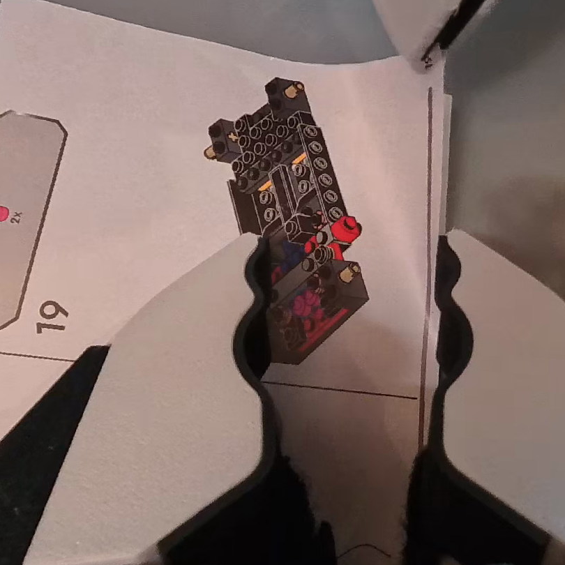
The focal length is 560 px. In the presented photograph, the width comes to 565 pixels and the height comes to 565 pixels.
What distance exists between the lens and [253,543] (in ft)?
0.25

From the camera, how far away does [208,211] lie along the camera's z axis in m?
0.15

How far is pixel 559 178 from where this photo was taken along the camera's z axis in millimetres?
169

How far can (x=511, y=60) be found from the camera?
0.18 m

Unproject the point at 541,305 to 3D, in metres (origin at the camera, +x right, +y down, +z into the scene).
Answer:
(0.047, 0.004, 0.095)

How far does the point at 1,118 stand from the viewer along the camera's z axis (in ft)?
0.51

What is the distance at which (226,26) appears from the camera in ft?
0.56

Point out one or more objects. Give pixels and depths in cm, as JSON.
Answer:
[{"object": "instruction booklet", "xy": [134, 187], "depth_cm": 15.3}]

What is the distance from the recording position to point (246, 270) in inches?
4.49

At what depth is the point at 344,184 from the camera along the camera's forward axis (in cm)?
16.0

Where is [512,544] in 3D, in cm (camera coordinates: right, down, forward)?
(2.7, 3.1, 6.3)
